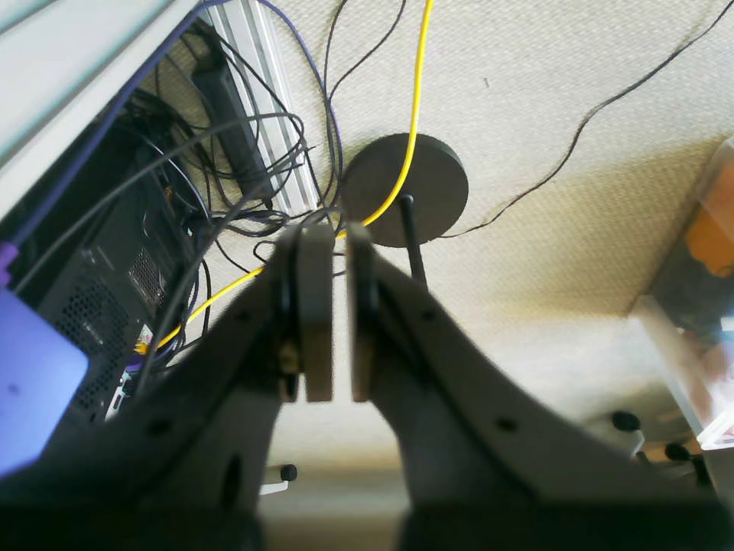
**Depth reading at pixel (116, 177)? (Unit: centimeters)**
50.4 cm

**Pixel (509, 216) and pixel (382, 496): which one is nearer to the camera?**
pixel (509, 216)

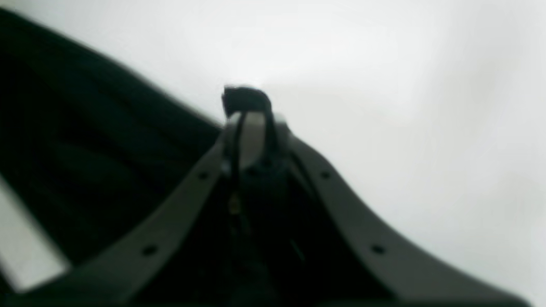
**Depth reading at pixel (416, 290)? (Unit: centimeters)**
4.9 cm

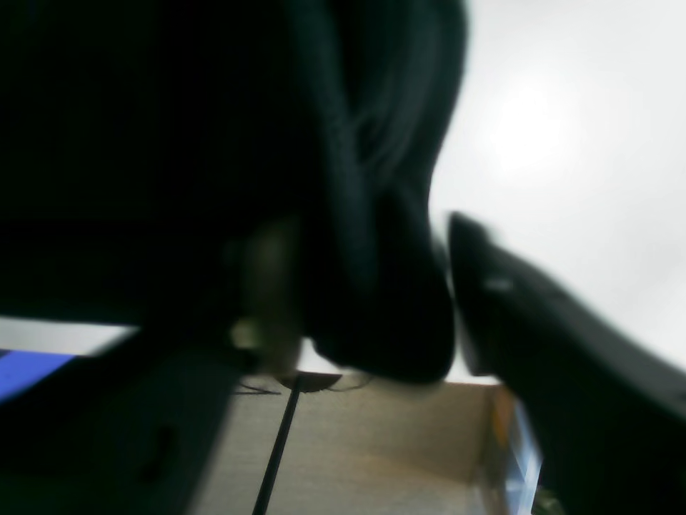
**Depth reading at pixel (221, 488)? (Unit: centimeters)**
121.4 cm

